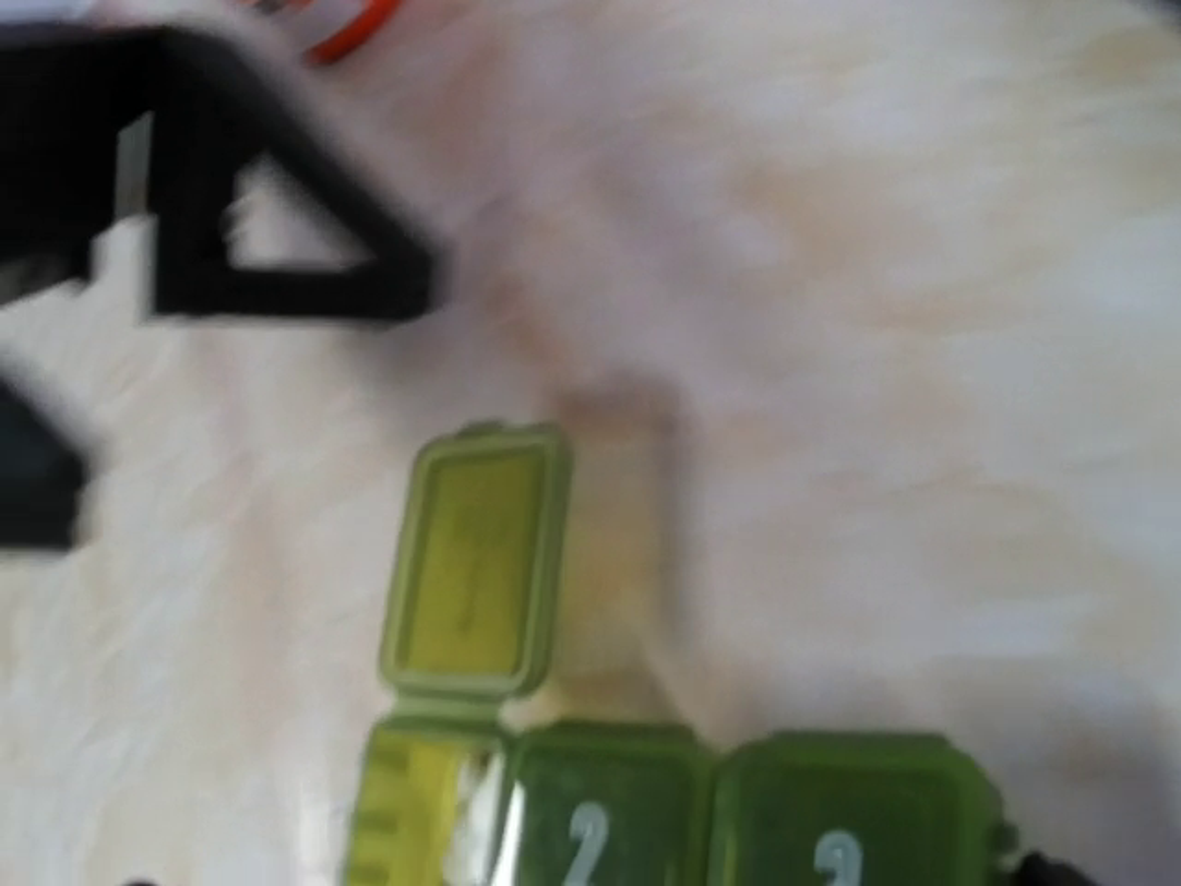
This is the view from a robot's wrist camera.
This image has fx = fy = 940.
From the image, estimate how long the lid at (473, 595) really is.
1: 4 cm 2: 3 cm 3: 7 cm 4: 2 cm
1
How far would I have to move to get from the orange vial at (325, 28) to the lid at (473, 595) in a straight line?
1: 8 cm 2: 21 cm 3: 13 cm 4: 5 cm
2
